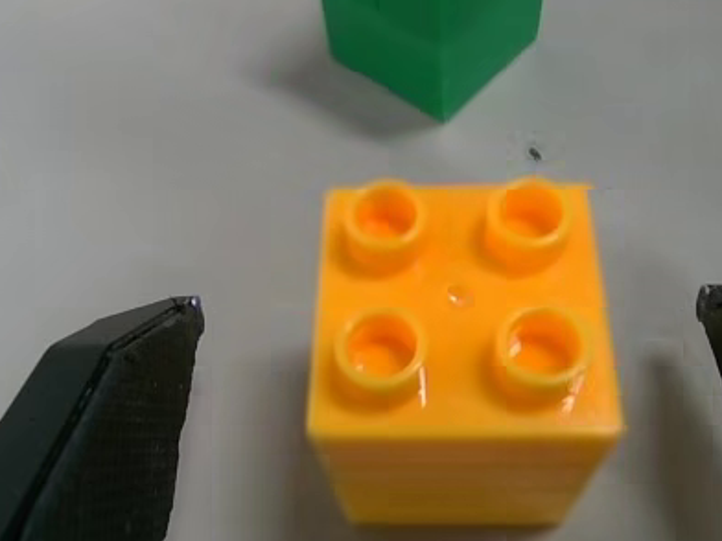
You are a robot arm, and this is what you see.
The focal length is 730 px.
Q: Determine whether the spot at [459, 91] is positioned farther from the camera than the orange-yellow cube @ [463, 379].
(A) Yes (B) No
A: (A) Yes
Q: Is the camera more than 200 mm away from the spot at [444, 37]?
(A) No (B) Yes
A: (A) No
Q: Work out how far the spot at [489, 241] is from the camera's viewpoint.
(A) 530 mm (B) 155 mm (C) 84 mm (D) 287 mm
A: (C) 84 mm
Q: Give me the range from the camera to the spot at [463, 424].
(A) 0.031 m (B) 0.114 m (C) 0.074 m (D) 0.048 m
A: (C) 0.074 m
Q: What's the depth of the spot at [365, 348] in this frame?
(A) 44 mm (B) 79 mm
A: (B) 79 mm
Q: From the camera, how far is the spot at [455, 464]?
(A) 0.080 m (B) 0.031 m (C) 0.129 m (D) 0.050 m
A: (A) 0.080 m
